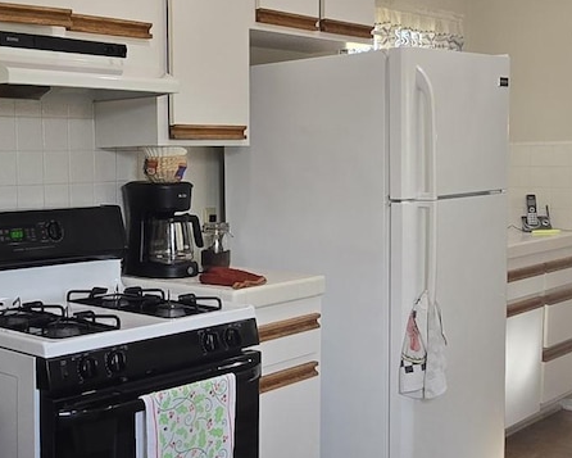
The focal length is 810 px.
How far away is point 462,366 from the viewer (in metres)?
2.86

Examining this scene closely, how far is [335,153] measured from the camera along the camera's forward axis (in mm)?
2713

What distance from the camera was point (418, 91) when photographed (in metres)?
2.56

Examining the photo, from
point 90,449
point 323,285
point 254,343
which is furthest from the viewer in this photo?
point 323,285

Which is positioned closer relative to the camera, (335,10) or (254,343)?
(254,343)

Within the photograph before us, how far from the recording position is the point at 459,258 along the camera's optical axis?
2787 mm

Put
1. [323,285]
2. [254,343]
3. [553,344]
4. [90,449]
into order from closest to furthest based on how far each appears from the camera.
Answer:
[90,449] < [254,343] < [323,285] < [553,344]

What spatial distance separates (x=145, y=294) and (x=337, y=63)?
983mm

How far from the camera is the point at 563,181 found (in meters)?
4.12

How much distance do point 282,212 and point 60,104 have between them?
2.76 ft

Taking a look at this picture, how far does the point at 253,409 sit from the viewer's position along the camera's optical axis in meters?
2.25

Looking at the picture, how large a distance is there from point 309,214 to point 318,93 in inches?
16.4

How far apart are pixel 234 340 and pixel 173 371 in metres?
0.22

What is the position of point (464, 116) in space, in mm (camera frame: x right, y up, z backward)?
(608, 384, -2765)

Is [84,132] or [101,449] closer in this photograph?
[101,449]

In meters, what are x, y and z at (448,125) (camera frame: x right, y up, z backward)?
(0.54, 0.34, -2.69)

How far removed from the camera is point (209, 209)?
3074mm

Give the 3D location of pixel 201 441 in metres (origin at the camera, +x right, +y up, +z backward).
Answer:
(-0.21, -0.52, -2.02)

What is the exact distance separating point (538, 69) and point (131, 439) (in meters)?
3.12

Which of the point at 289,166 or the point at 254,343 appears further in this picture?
the point at 289,166

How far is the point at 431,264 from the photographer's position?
2601 millimetres

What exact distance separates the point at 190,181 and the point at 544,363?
6.32 feet

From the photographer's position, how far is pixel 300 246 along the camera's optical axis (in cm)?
283
